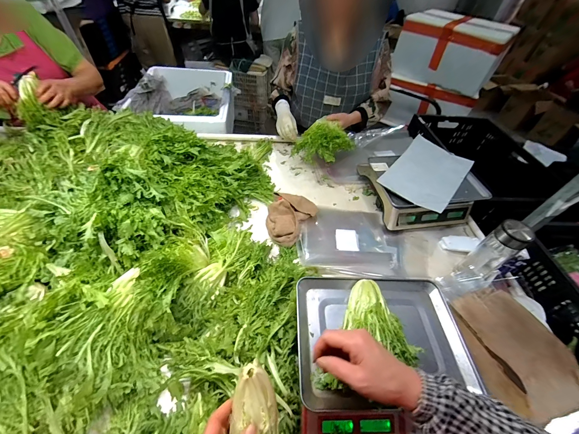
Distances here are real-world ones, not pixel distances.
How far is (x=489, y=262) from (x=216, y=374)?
29.78 inches

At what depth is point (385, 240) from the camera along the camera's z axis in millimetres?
783

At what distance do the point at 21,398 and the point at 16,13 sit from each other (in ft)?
3.933

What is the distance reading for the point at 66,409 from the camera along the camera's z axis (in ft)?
1.384

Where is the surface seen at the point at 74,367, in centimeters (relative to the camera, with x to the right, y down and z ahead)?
(-37.5, 26.2, 44.1)

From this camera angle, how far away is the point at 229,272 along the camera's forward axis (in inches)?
23.79

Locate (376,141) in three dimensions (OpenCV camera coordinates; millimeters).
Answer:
(363, -315, 1062)

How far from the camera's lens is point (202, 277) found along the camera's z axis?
565 mm

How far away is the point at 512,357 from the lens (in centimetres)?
56.0

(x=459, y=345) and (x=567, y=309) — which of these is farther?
(x=567, y=309)

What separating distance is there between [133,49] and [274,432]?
9.495 ft

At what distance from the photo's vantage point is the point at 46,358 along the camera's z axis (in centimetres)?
44.7

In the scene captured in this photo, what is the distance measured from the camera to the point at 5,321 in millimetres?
509

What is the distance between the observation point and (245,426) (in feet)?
1.080

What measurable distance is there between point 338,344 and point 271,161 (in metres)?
0.792

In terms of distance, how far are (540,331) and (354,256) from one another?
41.8cm

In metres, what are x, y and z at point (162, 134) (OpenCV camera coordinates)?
(-0.351, -0.228, 0.702)

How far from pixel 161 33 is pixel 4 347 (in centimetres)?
252.7

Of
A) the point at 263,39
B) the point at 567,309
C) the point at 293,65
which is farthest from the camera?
the point at 263,39

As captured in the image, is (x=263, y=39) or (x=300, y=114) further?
(x=263, y=39)

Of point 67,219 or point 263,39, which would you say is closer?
point 67,219

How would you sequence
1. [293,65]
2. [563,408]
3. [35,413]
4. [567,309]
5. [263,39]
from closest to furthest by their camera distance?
[35,413] < [563,408] < [567,309] < [293,65] < [263,39]

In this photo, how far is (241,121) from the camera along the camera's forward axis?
250.5 cm
